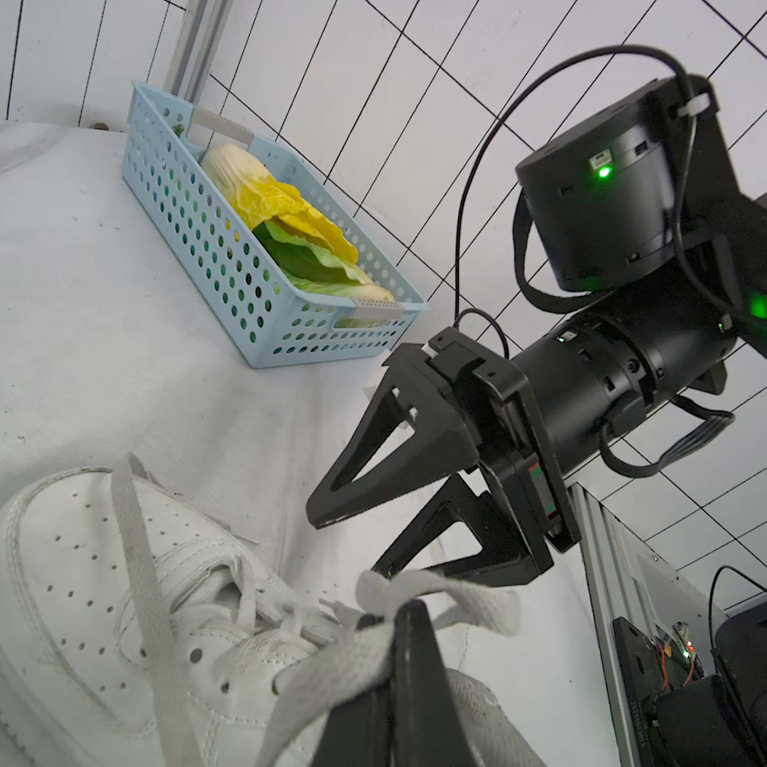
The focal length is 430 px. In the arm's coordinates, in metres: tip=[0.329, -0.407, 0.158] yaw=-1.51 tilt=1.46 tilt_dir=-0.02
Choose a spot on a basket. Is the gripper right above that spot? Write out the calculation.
Basket: pixel (198, 238)
Where the gripper would land: (245, 735)
Gap right in the picture ≈ -0.112 m
Gap up in the picture ≈ 0.315 m
Picture right, in the arm's axes = (cos(yaw), sin(yaw)) = (cos(-1.51), sin(-1.51)) = (0.061, -0.998)
Picture up, in the arm's axes = (-sin(yaw), cos(yaw)) = (0.998, 0.061)
Move = gap right × picture right + gap up × picture up = -0.112 × (0.061, -0.998) + 0.315 × (0.998, 0.061) = (0.308, 0.131) m
Target = tip + move = (0.329, -0.407) + (0.308, 0.131) = (0.637, -0.276) m
Distance to move = √(0.308² + 0.131²) = 0.335 m
Lined up (within 0.02 m)? 0.335 ≥ 0.02, so no
